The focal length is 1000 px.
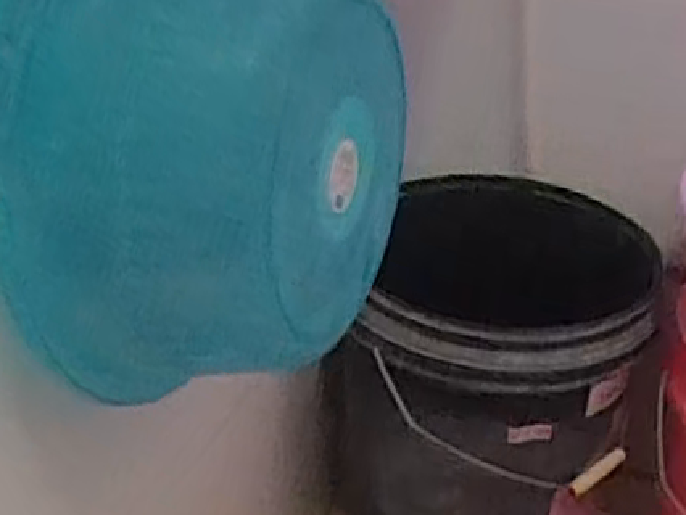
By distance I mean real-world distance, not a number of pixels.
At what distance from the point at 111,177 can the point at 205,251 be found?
0.054 m

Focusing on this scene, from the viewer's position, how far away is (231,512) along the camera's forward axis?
3.420ft

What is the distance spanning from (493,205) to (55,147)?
82.0cm

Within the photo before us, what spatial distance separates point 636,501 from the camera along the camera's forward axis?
1.146 metres

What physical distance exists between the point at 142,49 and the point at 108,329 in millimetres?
147

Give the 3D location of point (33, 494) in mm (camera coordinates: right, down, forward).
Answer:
(-194, 149, 657)

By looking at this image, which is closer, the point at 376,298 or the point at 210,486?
the point at 376,298

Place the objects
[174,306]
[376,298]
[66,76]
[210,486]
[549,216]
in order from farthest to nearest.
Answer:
[549,216] → [210,486] → [376,298] → [174,306] → [66,76]

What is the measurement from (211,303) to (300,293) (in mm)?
47

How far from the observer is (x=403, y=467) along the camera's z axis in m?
0.921

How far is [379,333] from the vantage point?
2.948 ft

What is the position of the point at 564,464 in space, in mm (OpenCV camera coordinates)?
(218, 204, 975)

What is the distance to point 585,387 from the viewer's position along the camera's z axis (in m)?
0.874

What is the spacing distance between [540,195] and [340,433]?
0.405 metres

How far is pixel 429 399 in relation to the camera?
890 millimetres

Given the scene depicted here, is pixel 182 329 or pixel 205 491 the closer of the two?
pixel 182 329

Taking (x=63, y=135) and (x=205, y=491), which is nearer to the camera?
(x=63, y=135)

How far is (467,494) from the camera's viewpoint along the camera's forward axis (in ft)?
3.039

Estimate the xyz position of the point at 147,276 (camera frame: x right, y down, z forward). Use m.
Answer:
(-0.093, 0.009, 0.494)

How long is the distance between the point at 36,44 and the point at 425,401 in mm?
534

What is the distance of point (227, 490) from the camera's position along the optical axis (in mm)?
1033

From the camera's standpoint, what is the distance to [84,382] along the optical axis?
54.6 cm

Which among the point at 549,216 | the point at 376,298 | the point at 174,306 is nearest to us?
the point at 174,306
